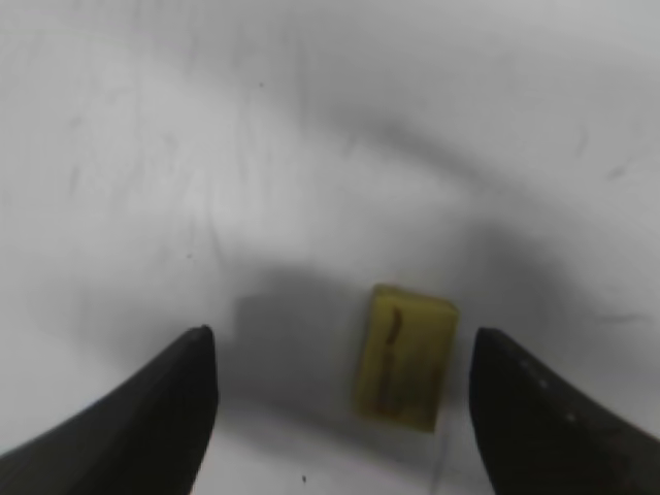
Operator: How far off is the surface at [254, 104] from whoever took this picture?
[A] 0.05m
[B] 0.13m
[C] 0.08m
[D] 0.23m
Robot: [B]
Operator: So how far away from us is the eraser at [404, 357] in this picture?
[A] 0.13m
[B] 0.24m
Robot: [A]
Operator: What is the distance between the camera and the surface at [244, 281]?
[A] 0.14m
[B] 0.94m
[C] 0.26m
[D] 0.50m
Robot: [A]
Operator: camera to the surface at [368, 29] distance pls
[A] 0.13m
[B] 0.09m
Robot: [A]
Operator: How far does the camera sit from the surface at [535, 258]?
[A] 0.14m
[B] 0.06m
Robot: [A]
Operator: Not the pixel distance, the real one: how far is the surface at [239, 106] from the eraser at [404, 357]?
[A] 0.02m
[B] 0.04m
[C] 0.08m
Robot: [C]
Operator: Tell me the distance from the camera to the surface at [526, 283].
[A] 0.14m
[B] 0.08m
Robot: [A]
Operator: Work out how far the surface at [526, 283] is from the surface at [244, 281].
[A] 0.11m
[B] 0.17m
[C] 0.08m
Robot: [C]
